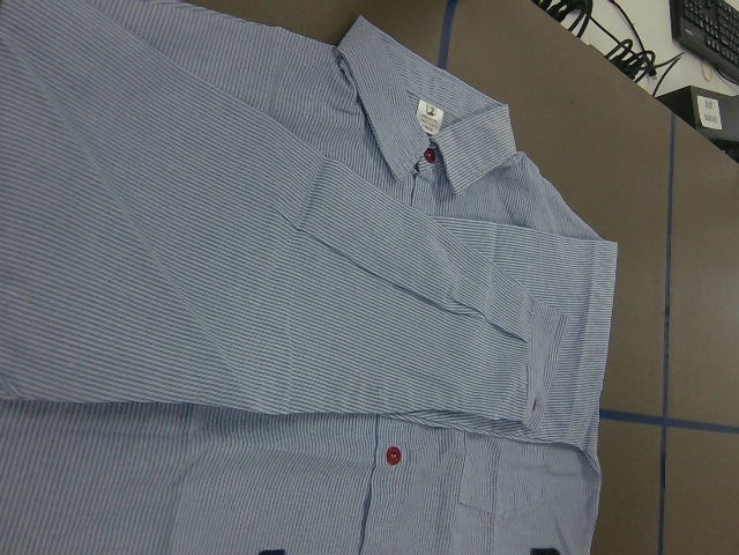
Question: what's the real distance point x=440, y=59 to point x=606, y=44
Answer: 47.1 cm

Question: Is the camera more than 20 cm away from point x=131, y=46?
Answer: Yes

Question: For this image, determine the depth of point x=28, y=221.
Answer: 27.3 cm

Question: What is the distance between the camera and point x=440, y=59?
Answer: 46.2 cm

